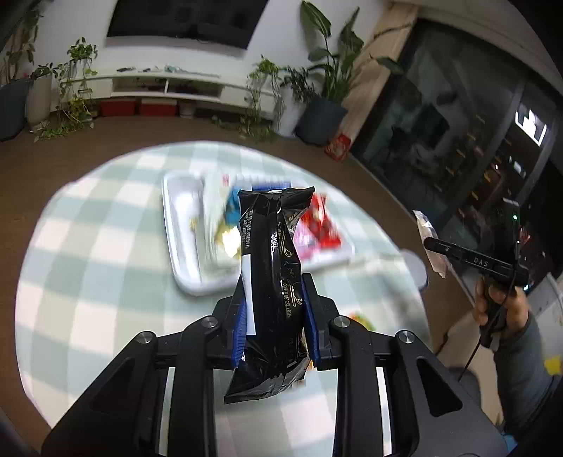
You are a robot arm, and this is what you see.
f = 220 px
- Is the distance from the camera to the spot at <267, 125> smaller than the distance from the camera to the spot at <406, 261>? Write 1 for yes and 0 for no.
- 0
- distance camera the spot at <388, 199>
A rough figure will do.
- About 216 cm
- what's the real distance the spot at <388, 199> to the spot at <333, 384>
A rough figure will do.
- About 234 cm
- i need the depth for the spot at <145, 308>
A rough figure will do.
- About 19 cm
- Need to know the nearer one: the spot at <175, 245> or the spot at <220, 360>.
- The spot at <220, 360>
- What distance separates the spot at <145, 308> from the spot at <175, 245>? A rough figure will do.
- About 8 cm
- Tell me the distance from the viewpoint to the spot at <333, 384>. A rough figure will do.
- About 20 cm
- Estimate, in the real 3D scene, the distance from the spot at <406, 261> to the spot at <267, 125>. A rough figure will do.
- About 199 cm
